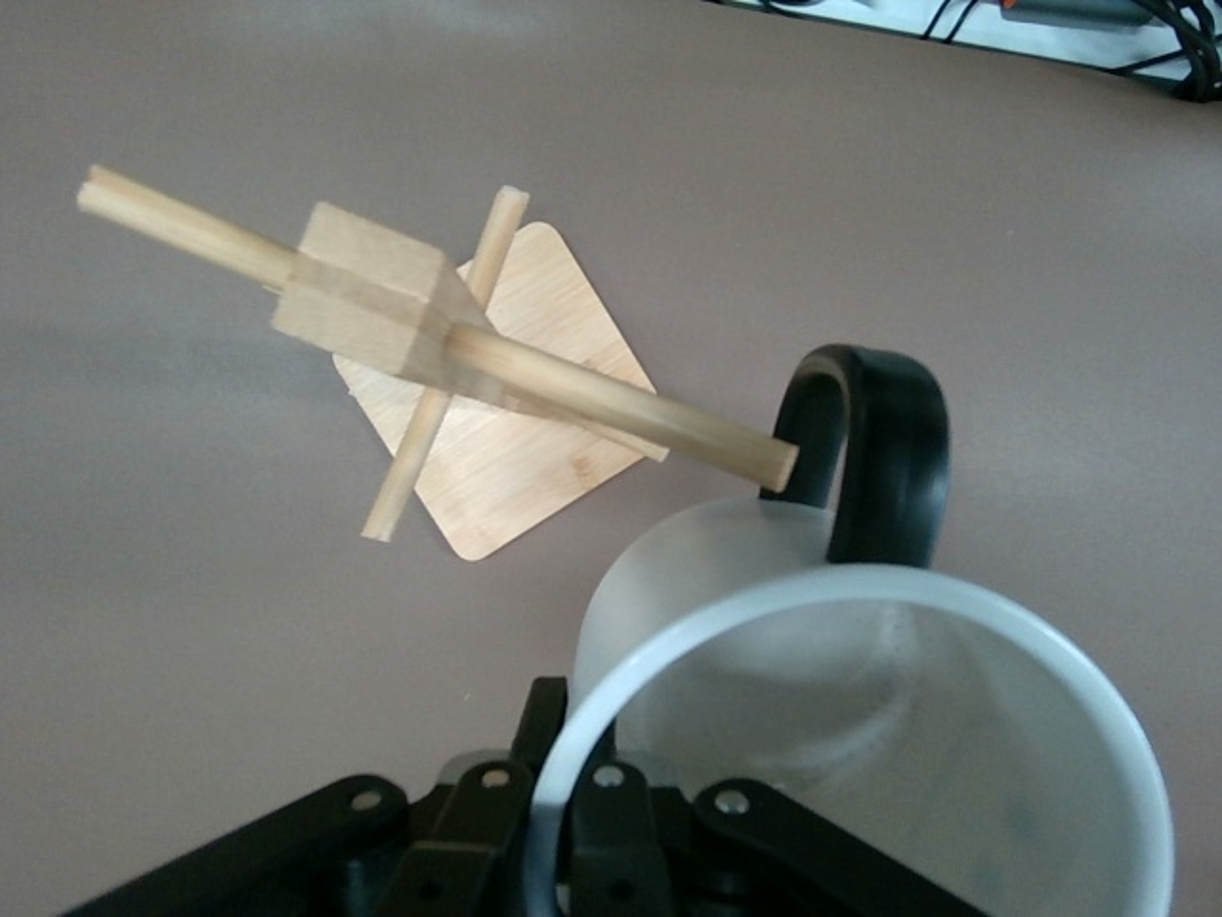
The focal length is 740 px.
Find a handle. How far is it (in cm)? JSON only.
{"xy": [871, 402], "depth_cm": 11.0}
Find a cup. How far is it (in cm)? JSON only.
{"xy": [774, 640], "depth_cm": 18.4}
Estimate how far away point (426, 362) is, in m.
0.153
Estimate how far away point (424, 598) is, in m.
0.476
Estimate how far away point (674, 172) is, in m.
0.475
